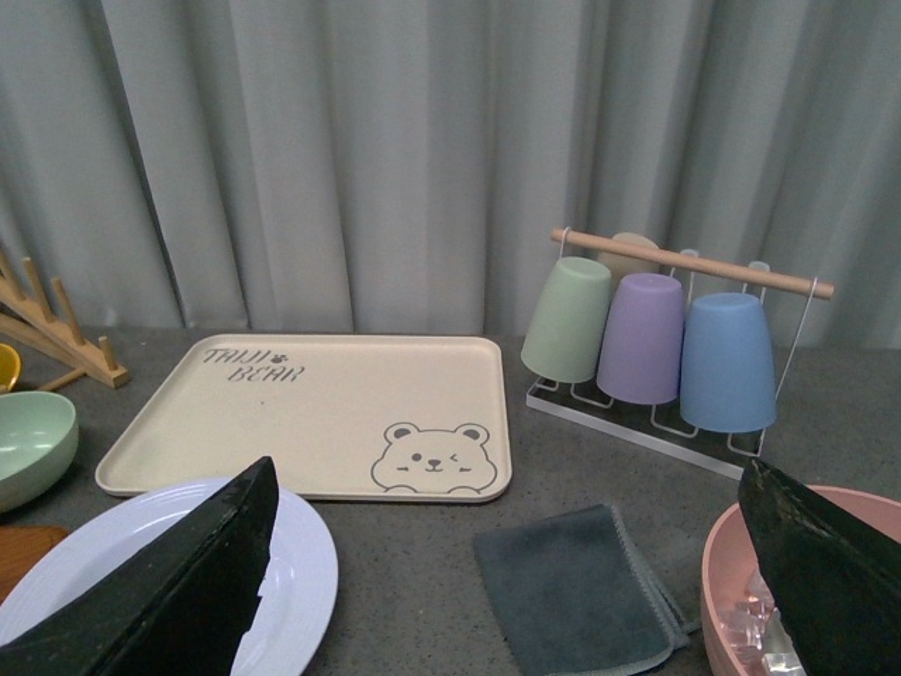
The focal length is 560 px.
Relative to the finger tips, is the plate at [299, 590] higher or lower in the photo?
Lower
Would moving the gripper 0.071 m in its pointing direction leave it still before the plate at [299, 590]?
Yes
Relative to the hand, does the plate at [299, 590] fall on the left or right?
Left
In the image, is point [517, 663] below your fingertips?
Yes
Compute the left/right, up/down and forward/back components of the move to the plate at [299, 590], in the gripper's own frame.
Left: 0.114 m / down: 0.271 m / forward: 0.173 m
